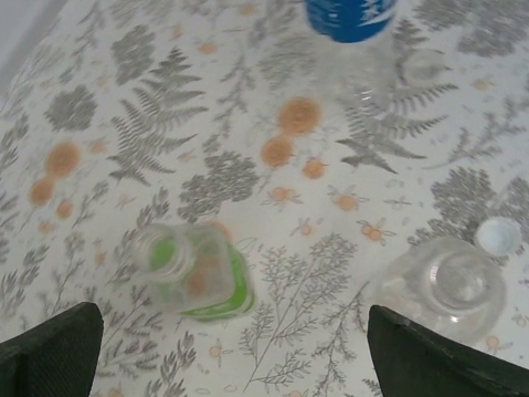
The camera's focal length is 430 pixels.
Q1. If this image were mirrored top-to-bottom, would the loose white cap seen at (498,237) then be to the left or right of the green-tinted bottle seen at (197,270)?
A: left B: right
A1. B

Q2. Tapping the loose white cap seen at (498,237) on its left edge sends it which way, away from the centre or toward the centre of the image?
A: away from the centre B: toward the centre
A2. A

